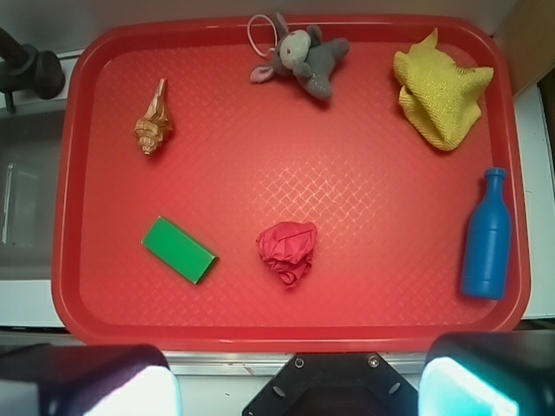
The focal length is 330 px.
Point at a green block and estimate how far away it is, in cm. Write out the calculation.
Position in the image: (179, 250)
Endpoints: (150, 228), (207, 272)
Size in the image = √((207 − 150)² + (272 − 228)²) = 72 px
True size ≈ 6.3 cm
Depth = focal length × true size / size in the image = 330 × 6.3 / 72 = 28.9 cm
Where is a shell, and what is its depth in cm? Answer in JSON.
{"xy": [152, 121], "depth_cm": 28.4}
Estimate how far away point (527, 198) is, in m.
0.306
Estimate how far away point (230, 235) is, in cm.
30.2
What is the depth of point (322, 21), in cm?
30.6
